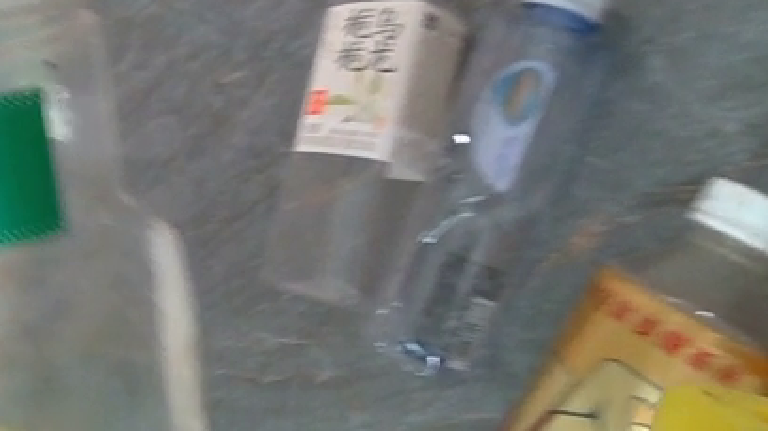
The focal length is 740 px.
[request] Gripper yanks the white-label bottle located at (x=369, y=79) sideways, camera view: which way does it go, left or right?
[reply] Left
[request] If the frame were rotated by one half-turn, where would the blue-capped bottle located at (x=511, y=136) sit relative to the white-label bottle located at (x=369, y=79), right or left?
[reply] Left
